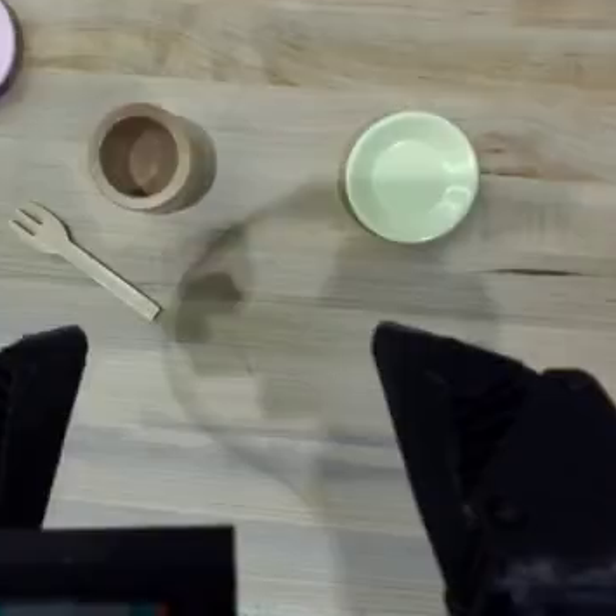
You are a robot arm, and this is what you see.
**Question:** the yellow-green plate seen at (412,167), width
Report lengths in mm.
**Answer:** About 79 millimeters

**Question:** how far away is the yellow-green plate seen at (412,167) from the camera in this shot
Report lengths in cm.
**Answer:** About 39.3 centimeters

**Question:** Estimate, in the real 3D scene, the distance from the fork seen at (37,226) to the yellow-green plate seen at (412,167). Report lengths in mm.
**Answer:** About 241 millimeters

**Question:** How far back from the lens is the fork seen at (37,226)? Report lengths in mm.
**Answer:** About 414 millimeters

